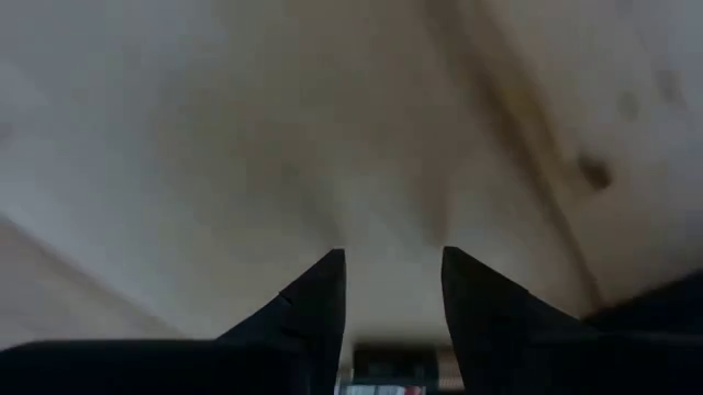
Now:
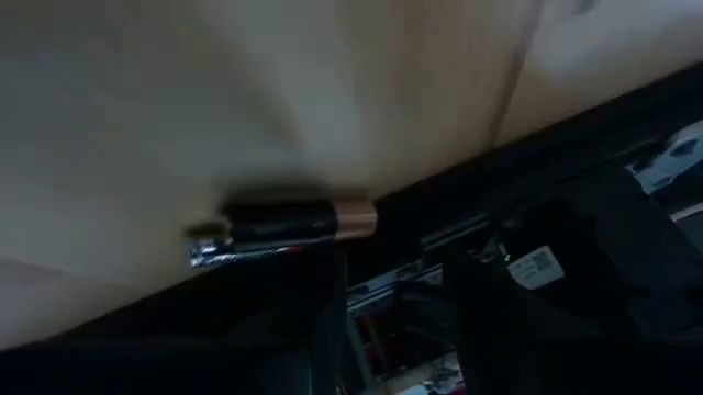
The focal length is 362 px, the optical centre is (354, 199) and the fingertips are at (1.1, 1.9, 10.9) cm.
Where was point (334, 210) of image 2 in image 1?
[436, 359]
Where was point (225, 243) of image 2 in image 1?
[353, 374]
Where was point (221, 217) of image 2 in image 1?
[354, 355]
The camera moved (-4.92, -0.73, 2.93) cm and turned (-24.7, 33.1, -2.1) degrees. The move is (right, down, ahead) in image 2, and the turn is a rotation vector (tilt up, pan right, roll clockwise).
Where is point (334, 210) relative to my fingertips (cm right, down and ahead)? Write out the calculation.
In image 1: (436, 359)
Lens distortion: small
With the camera's turn undone = (436, 359) rotated by (24.7, -33.1, 2.1) degrees = (216, 191)
Parallax in x = 216 - 334 = -118 px
Pixels from centre = 216 - 354 = -138 px
Depth = (focal length * move right - pixels from centre * move ahead) / parallax = (362 * (-4.92) - (-138) * 2.93) / (-118) = (-1781.04 - (-404.34)) / (-118) = -1376.7 / (-118) = 11.7 cm
Right of the camera = (x - centre x) * depth / focal length = (334 - 354) * 11.7 / 362 = -0.6 cm
Down from the camera = (y - centre y) * depth / focal length = (210 - 199) * 11.7 / 362 = 0.4 cm
Offset = (right, down, depth) - fingertips = (-0.6, 0.4, 11.7) - (1.1, 1.9, 10.9) = (-1.7, -1.5, 0.8) cm
Is that point where the fingertips would close? maybe
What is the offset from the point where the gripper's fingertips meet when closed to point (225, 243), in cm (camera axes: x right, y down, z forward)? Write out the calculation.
In image 1: (353, 374)
Lens distortion: small
With the camera's turn undone = (353, 374) rotated by (24.7, -33.1, 2.1) degrees = (123, 213)
Parallax in x = 123 - 225 = -102 px
Pixels from centre = 123 - 354 = -231 px
Depth = (focal length * move right - pixels from centre * move ahead) / parallax = (362 * (-4.92) - (-231) * 2.93) / (-102) = (-1781.04 - (-676.83)) / (-102) = -1104.21 / (-102) = 10.8 cm
Right of the camera = (x - centre x) * depth / focal length = (225 - 354) * 10.8 / 362 = -3.8 cm
Down from the camera = (y - centre y) * depth / focal length = (243 - 199) * 10.8 / 362 = 1.3 cm
Offset = (right, down, depth) - fingertips = (-3.8, 1.3, 10.8) - (1.1, 1.9, 10.9) = (-4.9, -0.6, -0.1) cm
Is that point where the fingertips would close? maybe
